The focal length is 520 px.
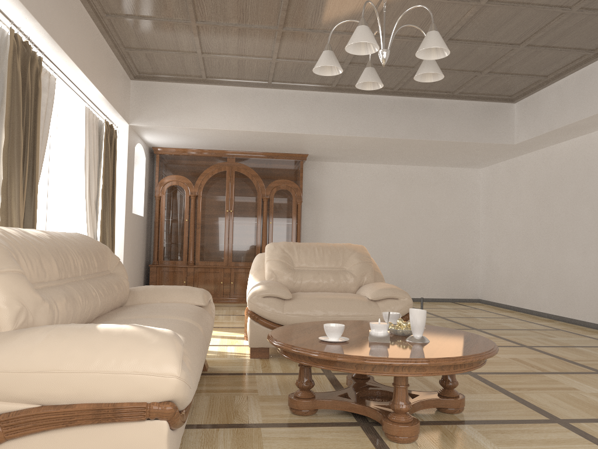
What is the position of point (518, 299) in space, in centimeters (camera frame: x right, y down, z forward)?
(324, 110, 763)

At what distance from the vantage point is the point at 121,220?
6277 mm

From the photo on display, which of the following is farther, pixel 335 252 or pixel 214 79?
pixel 214 79

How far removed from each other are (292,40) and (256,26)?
1.51 feet

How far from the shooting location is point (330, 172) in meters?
8.64

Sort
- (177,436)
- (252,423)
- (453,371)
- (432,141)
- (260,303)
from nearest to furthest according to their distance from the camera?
(177,436) < (453,371) < (252,423) < (260,303) < (432,141)

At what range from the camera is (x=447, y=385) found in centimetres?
270

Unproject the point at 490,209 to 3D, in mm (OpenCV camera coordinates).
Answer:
(3171, -256, 8561)

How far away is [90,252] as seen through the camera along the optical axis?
286 cm

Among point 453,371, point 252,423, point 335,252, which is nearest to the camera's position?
point 453,371

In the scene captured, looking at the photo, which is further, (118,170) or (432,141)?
(432,141)

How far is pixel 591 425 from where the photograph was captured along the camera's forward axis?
8.36ft

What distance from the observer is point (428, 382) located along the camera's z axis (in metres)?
3.31

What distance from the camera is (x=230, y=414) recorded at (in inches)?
102

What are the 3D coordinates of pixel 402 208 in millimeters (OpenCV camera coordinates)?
(1744, -272, 8762)

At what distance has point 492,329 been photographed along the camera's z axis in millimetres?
5731

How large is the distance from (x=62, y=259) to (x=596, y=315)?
5856mm

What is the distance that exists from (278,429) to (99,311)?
1.07m

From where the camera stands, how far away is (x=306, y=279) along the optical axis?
14.7ft

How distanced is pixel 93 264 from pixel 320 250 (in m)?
2.27

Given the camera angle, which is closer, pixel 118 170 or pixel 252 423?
pixel 252 423

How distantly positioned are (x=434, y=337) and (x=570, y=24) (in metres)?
3.52

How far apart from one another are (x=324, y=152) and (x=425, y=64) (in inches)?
196
